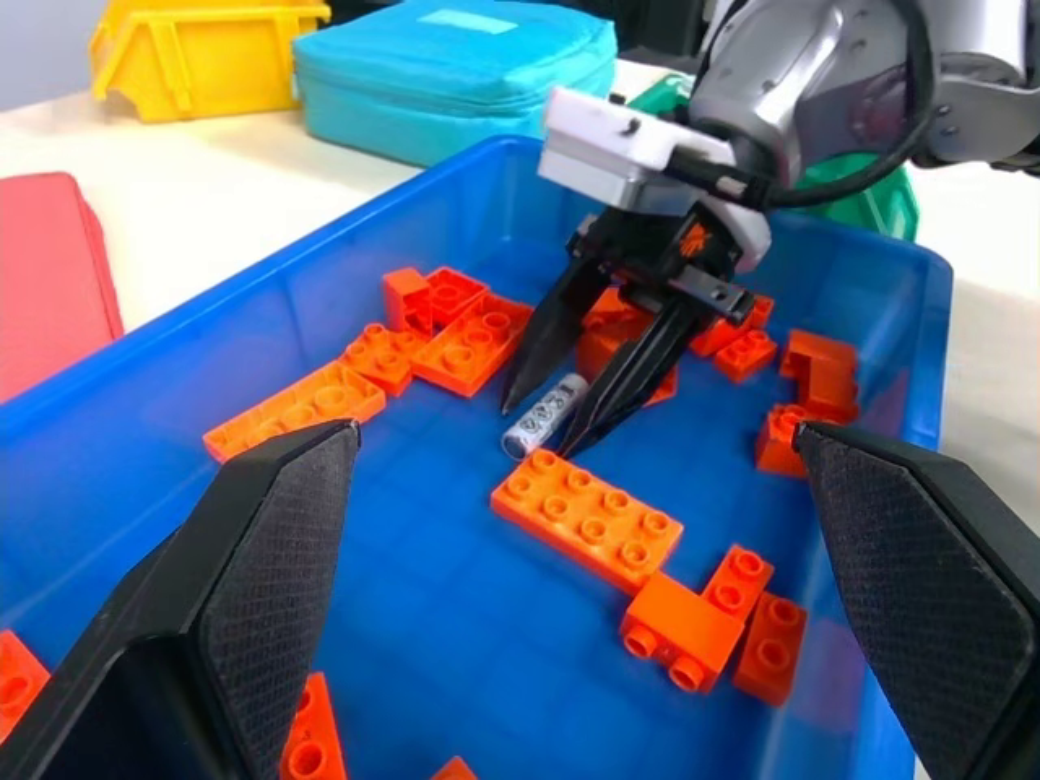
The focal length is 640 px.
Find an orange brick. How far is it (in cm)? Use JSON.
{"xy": [608, 532], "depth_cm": 20.9}
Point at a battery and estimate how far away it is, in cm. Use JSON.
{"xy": [546, 415], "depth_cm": 24.8}
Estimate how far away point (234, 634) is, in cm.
6.1
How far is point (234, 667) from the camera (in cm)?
6.0
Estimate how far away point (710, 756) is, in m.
0.170
